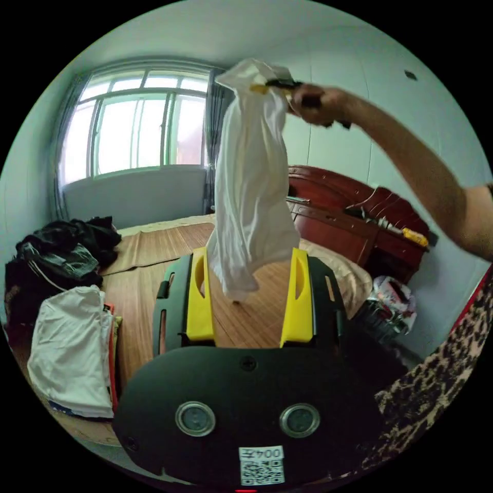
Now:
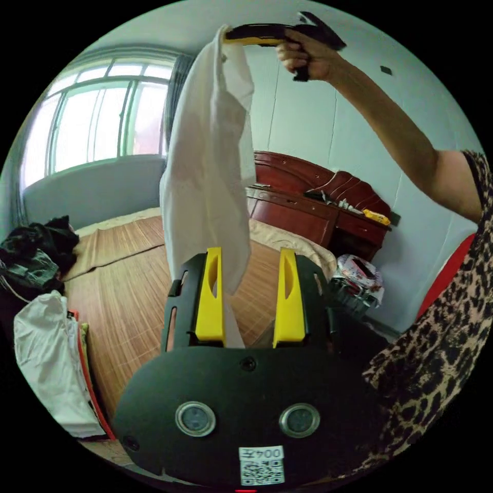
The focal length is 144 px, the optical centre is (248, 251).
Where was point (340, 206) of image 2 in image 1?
[380, 224]
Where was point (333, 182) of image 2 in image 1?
[373, 198]
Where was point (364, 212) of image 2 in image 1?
[403, 231]
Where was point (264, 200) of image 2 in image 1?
[303, 214]
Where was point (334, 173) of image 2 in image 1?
[374, 189]
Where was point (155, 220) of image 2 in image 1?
[196, 228]
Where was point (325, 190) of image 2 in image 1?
[365, 207]
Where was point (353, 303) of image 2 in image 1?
[384, 327]
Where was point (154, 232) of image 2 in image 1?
[195, 239]
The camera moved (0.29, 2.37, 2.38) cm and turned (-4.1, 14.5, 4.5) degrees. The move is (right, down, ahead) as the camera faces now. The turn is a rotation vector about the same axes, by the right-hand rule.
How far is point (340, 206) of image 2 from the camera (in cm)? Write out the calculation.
In image 1: (380, 224)
Lens distortion: too large to triangulate
Estimated depth ≈ 99.5 cm
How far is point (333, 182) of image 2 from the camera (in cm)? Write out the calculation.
In image 1: (373, 198)
Lens distortion: too large to triangulate
Estimated depth ≈ 103.4 cm
